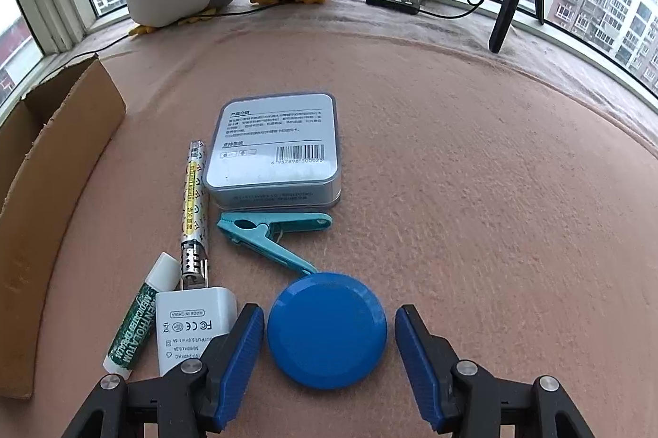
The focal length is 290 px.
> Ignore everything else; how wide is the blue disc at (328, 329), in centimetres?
About 5.0 cm, judging by the image.
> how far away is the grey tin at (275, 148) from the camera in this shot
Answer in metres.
It's roughly 0.140 m from the lens.
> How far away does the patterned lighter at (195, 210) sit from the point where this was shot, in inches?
About 5.1 in from the camera.
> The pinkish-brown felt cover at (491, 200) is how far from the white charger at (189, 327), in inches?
That's roughly 6.7 in.
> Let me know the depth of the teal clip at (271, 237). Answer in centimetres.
Roughly 13.9 cm.
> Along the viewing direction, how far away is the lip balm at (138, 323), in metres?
It's about 0.113 m away.
